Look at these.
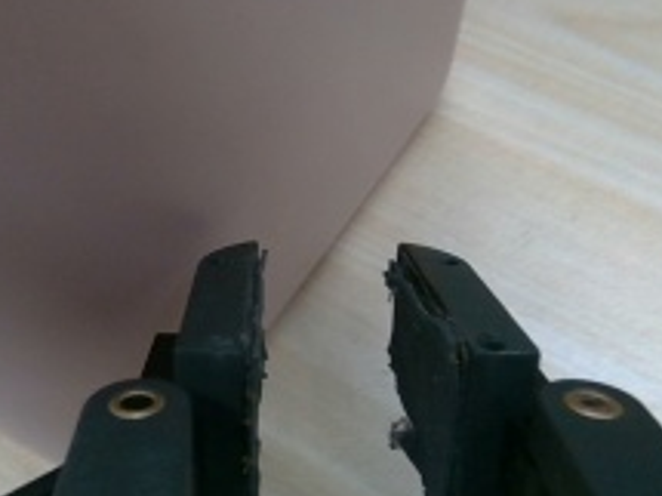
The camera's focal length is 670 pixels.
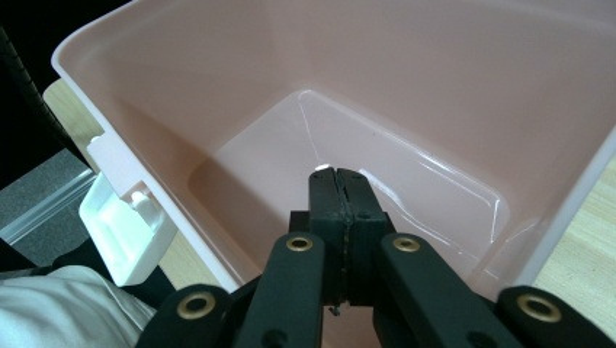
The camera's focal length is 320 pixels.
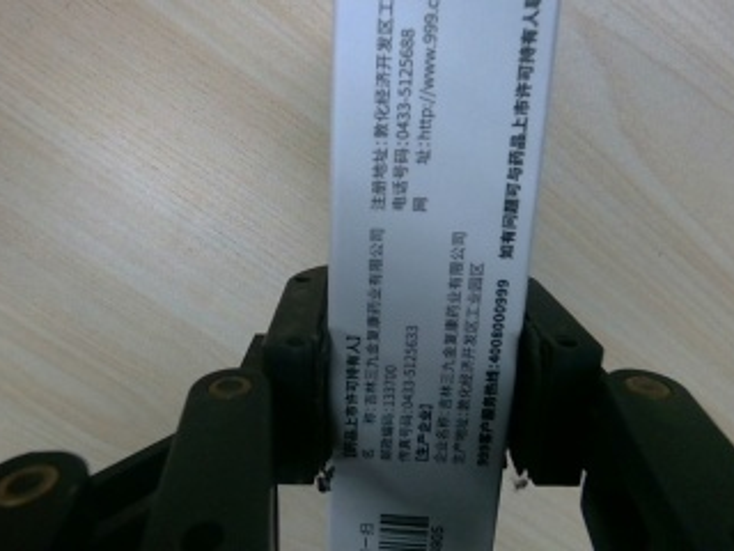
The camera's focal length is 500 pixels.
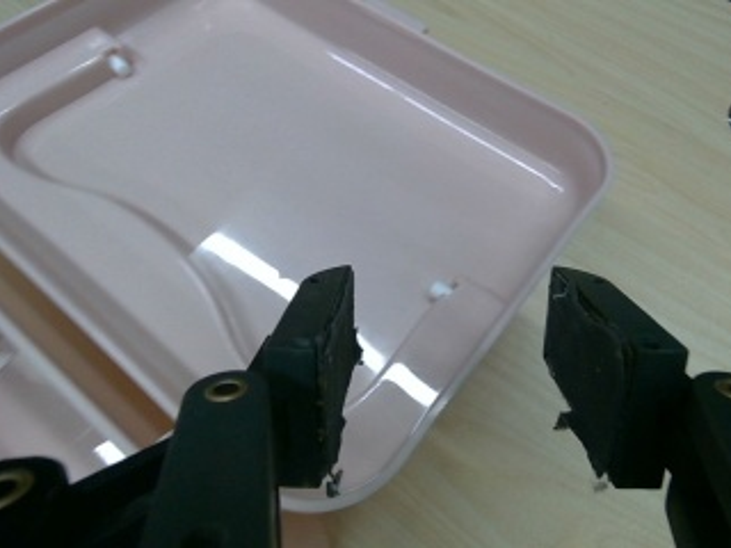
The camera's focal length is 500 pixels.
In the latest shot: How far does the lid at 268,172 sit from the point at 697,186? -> approximately 239 mm
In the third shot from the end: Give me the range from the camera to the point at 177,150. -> approximately 239 mm
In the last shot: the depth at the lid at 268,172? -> approximately 192 mm
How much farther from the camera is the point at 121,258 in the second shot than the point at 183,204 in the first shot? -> 24 mm
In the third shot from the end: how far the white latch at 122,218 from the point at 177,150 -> approximately 130 mm
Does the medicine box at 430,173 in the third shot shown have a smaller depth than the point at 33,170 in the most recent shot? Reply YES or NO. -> YES
